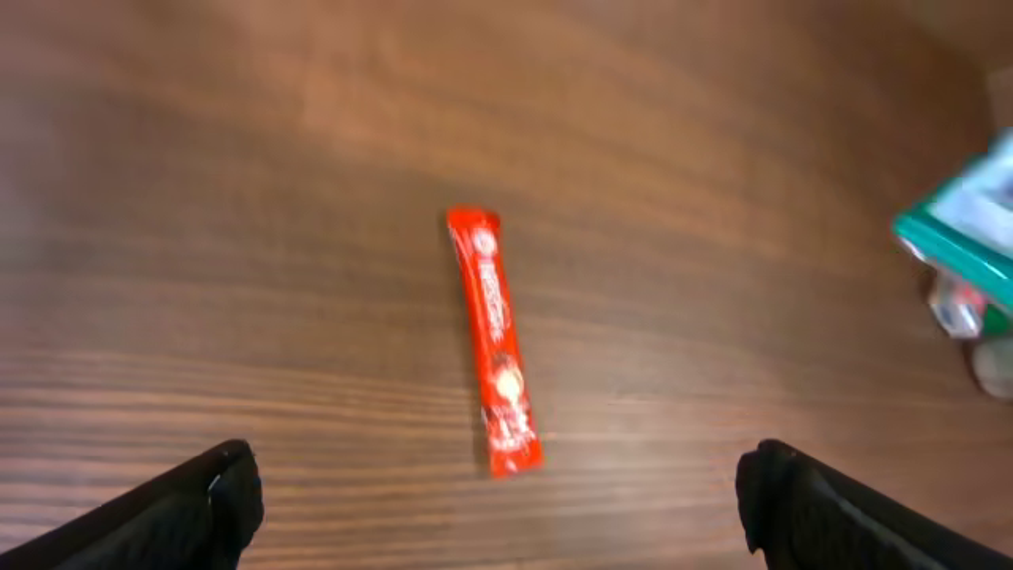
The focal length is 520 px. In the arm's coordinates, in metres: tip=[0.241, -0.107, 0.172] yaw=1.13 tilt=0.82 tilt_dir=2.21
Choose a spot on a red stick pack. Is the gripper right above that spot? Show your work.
Red stick pack: pixel (515, 445)
Going straight down, the gripper lands at: (336, 432)
Offset right in the picture ≈ 0.096 m
Offset up in the picture ≈ -0.008 m
Picture right, in the arm's axes = (cos(yaw), sin(yaw)) = (cos(1.13), sin(1.13)) = (0.427, 0.904)
Picture up, in the arm's axes = (-sin(yaw), cos(yaw)) = (-0.904, 0.427)
Move = offset right × picture right + offset up × picture up = 0.096 × (0.427, 0.904) + (-0.008) × (-0.904, 0.427) = (0.048, 0.083) m
New position = tip + move = (0.241, -0.107) + (0.048, 0.083) = (0.289, -0.024) m
Length of the move = √(0.048² + 0.083²) = 0.096 m
Lined up (within 0.02 m)? 0.096 ≥ 0.02, so no
